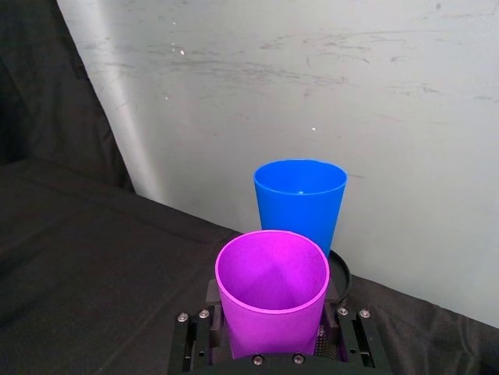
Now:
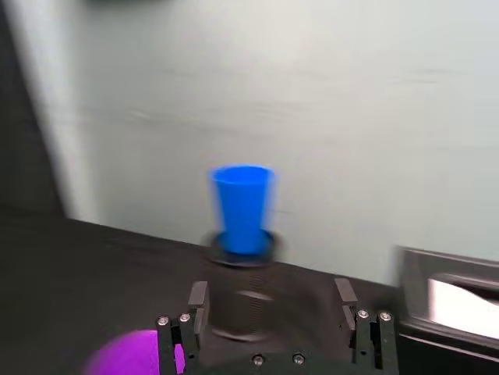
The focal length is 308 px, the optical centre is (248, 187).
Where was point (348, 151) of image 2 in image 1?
[460, 107]
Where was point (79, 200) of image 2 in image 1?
[133, 149]
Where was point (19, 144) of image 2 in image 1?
[64, 94]
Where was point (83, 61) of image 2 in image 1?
out of view
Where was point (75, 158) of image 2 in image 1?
[124, 105]
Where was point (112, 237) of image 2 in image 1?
[150, 215]
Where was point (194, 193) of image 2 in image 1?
[248, 149]
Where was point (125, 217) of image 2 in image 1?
[178, 169]
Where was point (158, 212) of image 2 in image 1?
[211, 166]
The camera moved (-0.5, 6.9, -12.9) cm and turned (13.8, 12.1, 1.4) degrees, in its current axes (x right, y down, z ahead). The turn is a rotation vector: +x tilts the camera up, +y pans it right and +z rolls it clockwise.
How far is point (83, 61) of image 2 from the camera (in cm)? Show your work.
Match in image 1: out of view, so can't triangulate
Estimated depth ≈ 81.7 cm
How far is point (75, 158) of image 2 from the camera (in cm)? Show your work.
Match in image 1: (124, 105)
Lens distortion: small
Corrected for the turn = (124, 105) rotated by (-13.8, -12.1, -1.4) degrees = (45, 180)
Disparity in x = 45 − 75 = -30 px
Pixels from centre = 45 − 248 = -203 px
Depth = (focal length × move right − pixels from centre × move ahead) / disparity = (308 × (-0.5) − (-203) × (-12.9)) / (-30) = (-154 − 2618.7) / (-30) = -2772.7 / (-30) = 92.4 cm
